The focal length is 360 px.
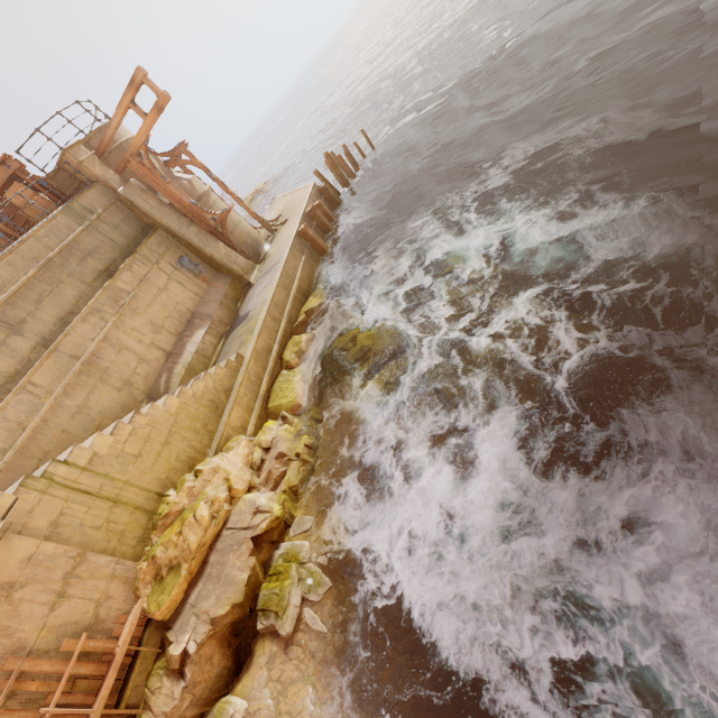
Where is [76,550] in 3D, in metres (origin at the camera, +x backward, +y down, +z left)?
(-6.00, 3.20, 4.72)

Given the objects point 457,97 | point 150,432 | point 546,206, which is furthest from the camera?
point 457,97

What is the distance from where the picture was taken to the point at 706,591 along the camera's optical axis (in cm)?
370

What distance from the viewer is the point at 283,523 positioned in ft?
24.2

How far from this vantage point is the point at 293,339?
462 inches

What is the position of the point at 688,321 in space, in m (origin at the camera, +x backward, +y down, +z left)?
(-5.32, -0.56, -4.88)

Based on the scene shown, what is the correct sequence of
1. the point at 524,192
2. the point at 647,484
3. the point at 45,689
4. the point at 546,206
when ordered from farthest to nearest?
the point at 524,192 > the point at 546,206 > the point at 45,689 > the point at 647,484

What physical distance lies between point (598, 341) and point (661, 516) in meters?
2.63

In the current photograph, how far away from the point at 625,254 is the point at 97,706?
11.3m

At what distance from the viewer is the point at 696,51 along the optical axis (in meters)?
8.49

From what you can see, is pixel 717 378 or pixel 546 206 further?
pixel 546 206

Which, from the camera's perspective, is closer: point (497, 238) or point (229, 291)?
point (497, 238)

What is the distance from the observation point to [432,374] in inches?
302

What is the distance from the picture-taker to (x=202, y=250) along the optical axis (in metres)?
13.7

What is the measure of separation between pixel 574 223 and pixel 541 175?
10.4ft

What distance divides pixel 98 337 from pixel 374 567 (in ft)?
30.9

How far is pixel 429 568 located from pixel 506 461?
2051mm

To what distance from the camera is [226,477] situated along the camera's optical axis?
793cm

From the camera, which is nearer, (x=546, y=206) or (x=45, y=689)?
(x=45, y=689)

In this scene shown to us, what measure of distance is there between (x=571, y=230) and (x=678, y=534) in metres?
5.92

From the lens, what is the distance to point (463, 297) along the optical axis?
26.8 ft

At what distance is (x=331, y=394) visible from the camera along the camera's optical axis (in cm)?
1036

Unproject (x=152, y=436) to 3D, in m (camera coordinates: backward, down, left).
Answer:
(-7.64, 1.66, 4.41)
